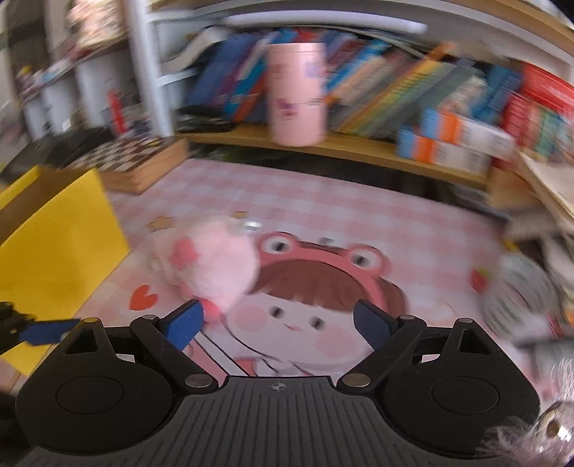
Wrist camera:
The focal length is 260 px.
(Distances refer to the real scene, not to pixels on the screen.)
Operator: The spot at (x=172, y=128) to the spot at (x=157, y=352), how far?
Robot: Approx. 53.8 cm.
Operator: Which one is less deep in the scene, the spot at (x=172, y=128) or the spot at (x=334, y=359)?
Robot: The spot at (x=334, y=359).
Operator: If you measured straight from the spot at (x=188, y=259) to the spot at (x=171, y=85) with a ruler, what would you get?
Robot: Approx. 45.3 cm.
